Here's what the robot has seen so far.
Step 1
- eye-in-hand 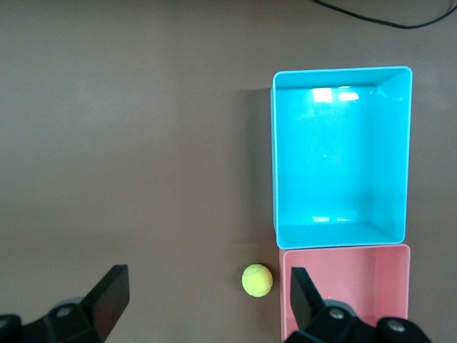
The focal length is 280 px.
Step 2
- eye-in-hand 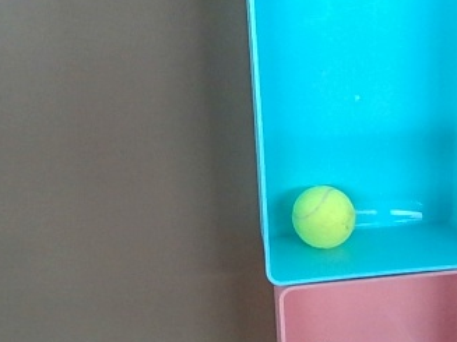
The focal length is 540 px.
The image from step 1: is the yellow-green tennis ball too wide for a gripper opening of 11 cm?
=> nope
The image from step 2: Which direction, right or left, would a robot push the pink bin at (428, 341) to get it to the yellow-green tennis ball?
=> left
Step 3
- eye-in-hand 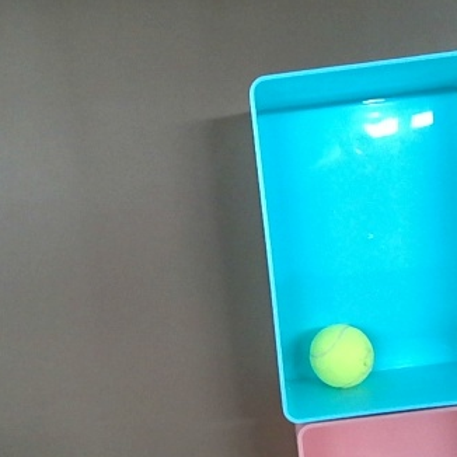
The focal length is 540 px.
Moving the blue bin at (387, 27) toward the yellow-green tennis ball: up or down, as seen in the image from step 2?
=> down
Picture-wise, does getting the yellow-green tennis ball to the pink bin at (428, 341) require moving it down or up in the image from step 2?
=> down
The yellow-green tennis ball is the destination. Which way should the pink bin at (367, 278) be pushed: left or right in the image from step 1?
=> left
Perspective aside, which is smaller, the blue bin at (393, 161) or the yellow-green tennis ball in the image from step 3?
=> the yellow-green tennis ball
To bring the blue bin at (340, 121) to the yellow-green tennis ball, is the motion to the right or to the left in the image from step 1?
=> left
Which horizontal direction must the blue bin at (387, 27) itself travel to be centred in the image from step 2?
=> left
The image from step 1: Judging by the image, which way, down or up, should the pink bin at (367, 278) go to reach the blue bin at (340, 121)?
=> up
